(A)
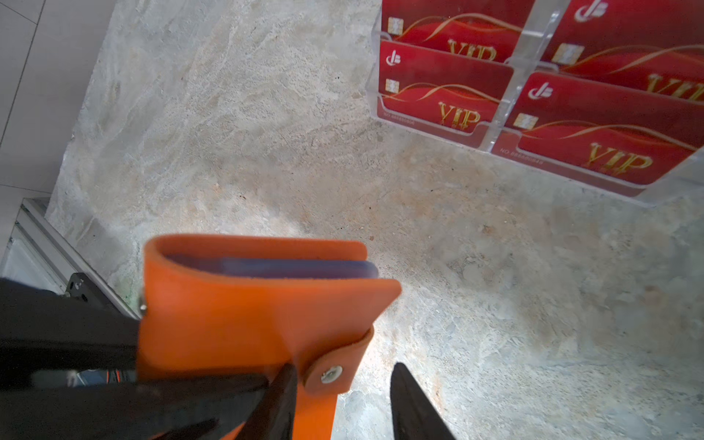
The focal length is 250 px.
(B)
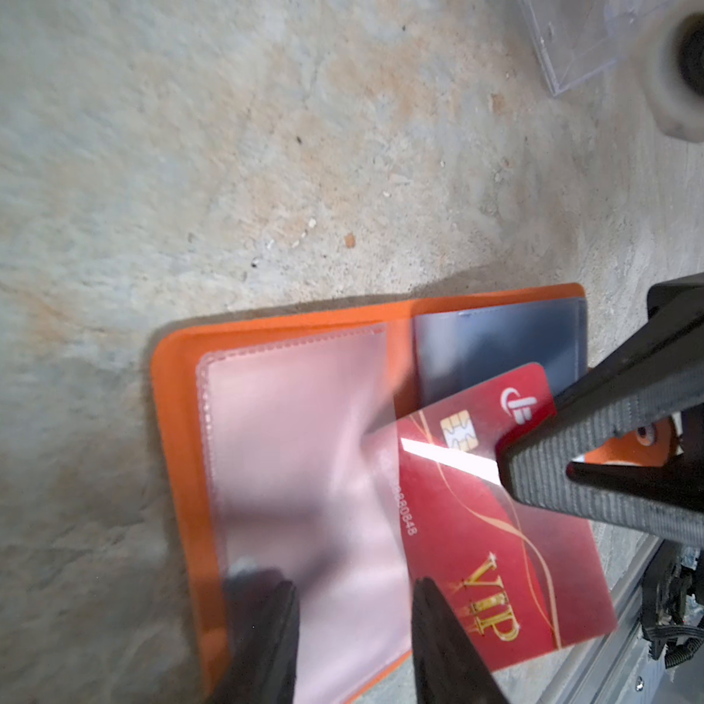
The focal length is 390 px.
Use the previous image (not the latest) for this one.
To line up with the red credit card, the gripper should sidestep right.
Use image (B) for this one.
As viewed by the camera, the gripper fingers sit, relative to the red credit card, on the left.
